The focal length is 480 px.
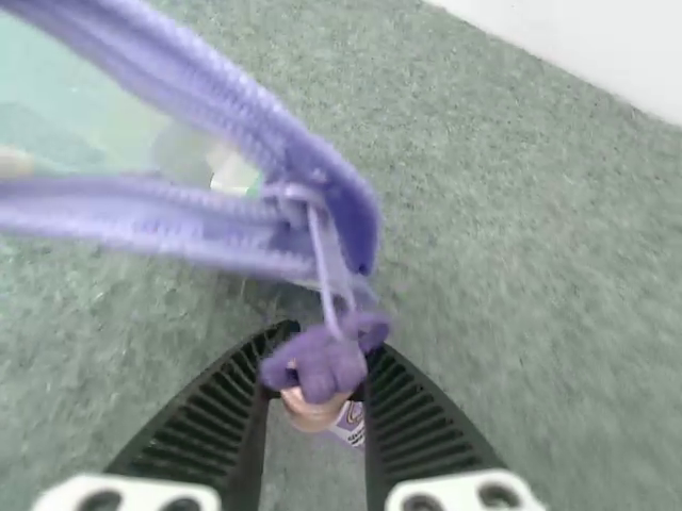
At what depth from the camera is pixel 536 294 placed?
28.2 cm

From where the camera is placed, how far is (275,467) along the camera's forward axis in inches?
9.00

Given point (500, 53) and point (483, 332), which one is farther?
point (500, 53)

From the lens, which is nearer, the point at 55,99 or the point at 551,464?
the point at 551,464

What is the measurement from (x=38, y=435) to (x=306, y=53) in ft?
0.97

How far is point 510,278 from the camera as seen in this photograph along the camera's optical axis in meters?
0.29

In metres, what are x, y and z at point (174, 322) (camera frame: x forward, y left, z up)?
(0.259, 0.086, -0.038)

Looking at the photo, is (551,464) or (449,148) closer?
(551,464)

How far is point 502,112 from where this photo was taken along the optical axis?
347 millimetres

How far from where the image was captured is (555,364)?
263 mm

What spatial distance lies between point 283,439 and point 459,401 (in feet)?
0.30

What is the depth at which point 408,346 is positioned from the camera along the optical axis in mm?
263

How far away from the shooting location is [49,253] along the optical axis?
0.28 m

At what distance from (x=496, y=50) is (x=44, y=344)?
1.194 feet

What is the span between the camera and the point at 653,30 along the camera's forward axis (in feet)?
1.04

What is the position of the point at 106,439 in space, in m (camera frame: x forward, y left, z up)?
(0.228, 0.108, -0.089)

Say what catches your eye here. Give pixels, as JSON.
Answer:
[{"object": "slider", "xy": [320, 197]}]

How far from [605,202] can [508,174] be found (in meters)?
0.06
